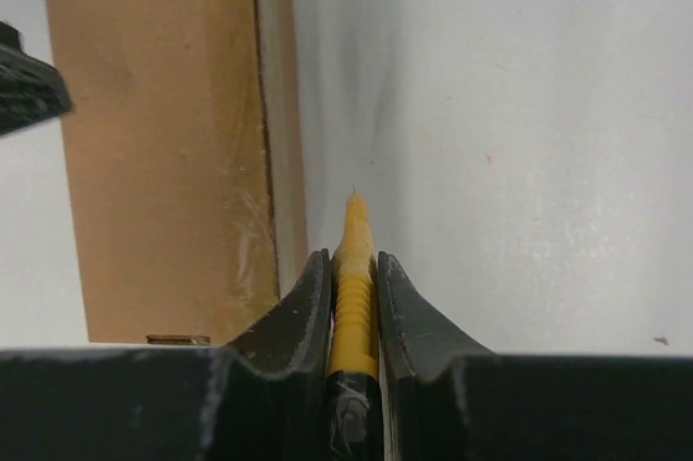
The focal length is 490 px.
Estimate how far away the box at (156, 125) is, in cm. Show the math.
Actual size ≈ 9.9 cm
Edges: (64, 137), (297, 109)
Size in the image = √((297 − 64)² + (137 − 109)²) = 235 px
Depth = focal length × actual size ÷ size in the image = 490 × 9.9 ÷ 235 = 20.6 cm
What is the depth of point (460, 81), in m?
0.220
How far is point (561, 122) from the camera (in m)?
0.214
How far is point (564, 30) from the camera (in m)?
0.209
